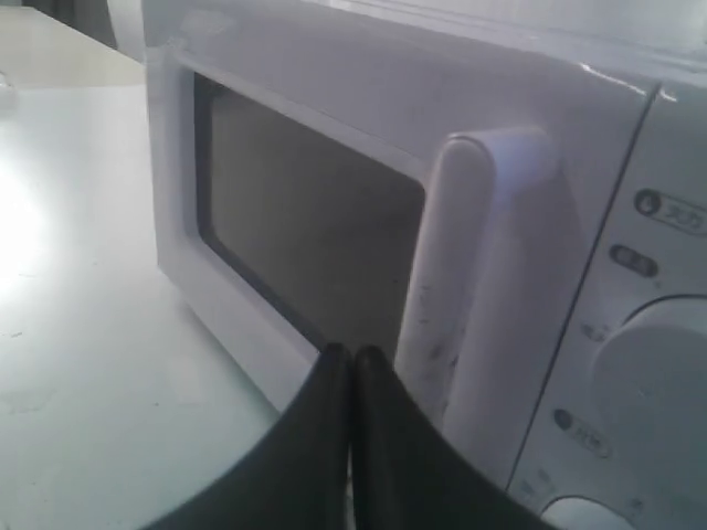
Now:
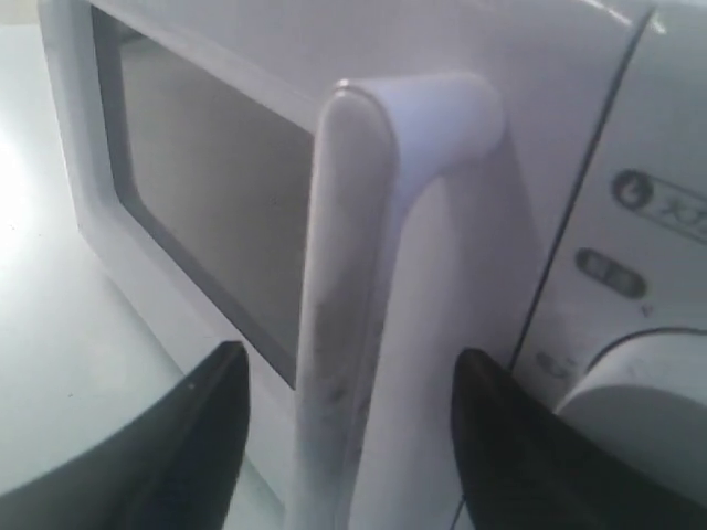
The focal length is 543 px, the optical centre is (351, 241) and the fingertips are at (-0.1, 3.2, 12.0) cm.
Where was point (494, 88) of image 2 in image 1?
[550, 137]
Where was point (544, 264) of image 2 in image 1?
[587, 257]
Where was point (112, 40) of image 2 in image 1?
[207, 96]
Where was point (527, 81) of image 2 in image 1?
[574, 131]
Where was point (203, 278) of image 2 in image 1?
[277, 301]
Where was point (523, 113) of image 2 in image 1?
[571, 153]
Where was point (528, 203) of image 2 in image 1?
[575, 215]
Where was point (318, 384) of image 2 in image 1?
[420, 347]
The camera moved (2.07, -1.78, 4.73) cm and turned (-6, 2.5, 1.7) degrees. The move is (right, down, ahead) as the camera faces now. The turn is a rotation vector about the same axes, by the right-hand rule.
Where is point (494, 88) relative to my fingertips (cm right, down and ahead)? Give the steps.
In image 1: (550, 137)
Lens distortion: small
With the camera's turn undone = (550, 137) rotated by (6, -2.5, -1.7) degrees = (524, 73)
Parallax in x = 524 - 494 = 30 px
Pixels from centre = 524 - 351 = 173 px
Depth = (focal length * move right - pixels from centre * move ahead) / parallax = (543 * 2.07 - 173 * 4.73) / 30 = (1124.01 - 818.29) / 30 = 305.72 / 30 = 10.2 cm
Right of the camera = (x - centre x) * depth / focal length = (494 - 351) * 10.2 / 543 = 2.7 cm
Down from the camera = (y - centre y) * depth / focal length = (88 - 241) * 10.2 / 543 = -2.9 cm
From the fingertips = (right, down, depth) - fingertips = (2.7, -2.9, 10.2) - (-0.1, 3.2, 12.0) = (2.8, -6.1, -1.8) cm
Between the fingers? no
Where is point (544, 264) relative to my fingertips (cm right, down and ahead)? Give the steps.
In image 1: (587, 257)
Lens distortion: small
With the camera's turn undone = (587, 257) rotated by (6, -2.5, -1.7) degrees = (560, 194)
Parallax in y = 194 - 264 = -70 px
Pixels from centre = 194 - 241 = -47 px
Depth = (focal length * move down - pixels from centre * move ahead) / parallax = (543 * (-1.78) - (-47) * 4.73) / (-70) = (-966.54 - (-222.31)) / (-70) = -744.23 / (-70) = 10.6 cm
Right of the camera = (x - centre x) * depth / focal length = (544 - 351) * 10.6 / 543 = 3.8 cm
Down from the camera = (y - centre y) * depth / focal length = (264 - 241) * 10.6 / 543 = 0.4 cm
From the fingertips = (right, down, depth) - fingertips = (3.8, 0.4, 10.6) - (-0.1, 3.2, 12.0) = (3.9, -2.8, -1.4) cm
Between the fingers? no
